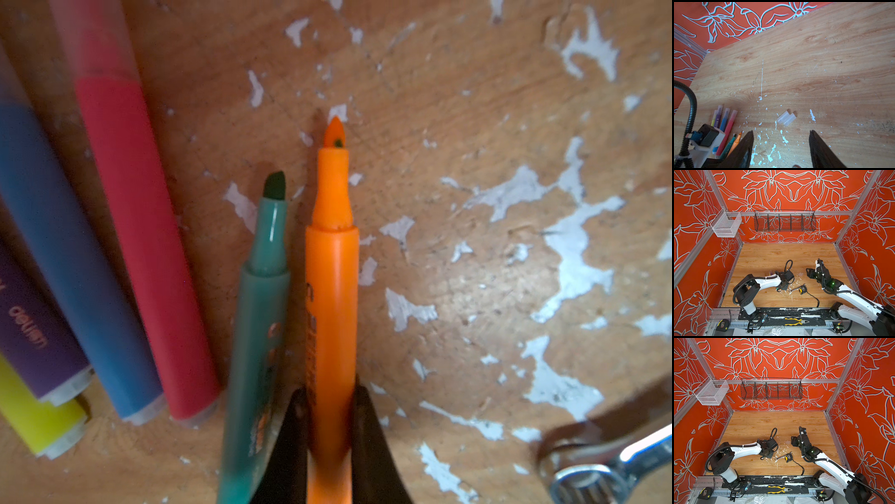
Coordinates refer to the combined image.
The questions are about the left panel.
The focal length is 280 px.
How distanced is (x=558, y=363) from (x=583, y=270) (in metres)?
0.029

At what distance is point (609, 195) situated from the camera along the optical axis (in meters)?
0.080

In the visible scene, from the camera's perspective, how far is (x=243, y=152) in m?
0.082

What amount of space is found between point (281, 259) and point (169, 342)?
0.140 ft

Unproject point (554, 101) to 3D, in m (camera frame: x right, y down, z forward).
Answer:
(0.057, -0.037, 0.075)

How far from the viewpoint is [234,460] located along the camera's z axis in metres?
0.093

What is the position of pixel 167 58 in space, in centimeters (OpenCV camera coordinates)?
(-4.8, -5.1, 7.7)

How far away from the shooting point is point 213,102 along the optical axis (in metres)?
0.079

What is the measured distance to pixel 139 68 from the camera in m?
0.078

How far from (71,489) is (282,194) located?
0.153m

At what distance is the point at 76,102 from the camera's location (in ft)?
0.266

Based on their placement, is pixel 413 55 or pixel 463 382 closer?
pixel 413 55

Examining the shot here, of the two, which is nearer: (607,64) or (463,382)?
(607,64)

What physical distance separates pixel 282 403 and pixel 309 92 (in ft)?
0.317

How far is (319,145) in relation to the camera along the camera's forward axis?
0.080m

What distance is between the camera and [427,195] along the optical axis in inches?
3.23
